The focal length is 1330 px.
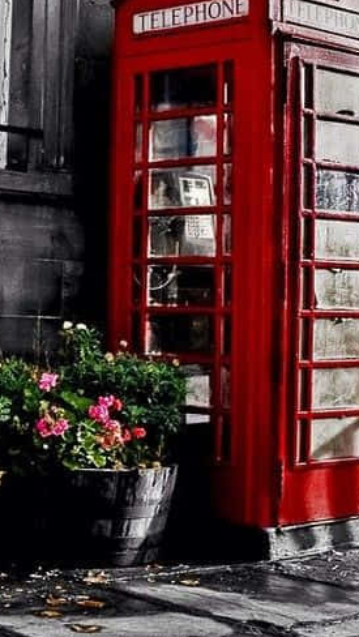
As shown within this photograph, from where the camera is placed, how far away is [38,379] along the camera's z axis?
621 cm

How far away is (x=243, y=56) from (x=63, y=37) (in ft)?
3.98

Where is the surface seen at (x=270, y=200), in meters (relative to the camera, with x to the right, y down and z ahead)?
(0.45, -0.58, 6.48)

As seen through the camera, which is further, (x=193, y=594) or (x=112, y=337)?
(x=112, y=337)

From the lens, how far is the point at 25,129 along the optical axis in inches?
278

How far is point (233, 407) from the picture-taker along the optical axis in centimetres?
663

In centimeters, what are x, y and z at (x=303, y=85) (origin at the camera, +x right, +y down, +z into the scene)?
(62, -116, 657)

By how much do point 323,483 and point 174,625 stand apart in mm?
1933

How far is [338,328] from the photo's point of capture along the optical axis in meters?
7.00

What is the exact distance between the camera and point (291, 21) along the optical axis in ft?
21.4

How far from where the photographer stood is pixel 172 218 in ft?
22.6

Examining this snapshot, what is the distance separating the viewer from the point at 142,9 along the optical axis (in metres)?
6.93

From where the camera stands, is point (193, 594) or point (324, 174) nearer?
point (193, 594)

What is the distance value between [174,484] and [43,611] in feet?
4.36

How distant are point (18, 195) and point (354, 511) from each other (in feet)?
7.96

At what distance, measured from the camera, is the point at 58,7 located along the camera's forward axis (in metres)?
7.18

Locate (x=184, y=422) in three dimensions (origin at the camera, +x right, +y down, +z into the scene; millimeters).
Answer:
(25, 511, 6627)

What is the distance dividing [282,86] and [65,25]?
143 centimetres

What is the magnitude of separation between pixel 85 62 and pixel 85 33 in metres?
0.16

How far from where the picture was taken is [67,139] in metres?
7.23
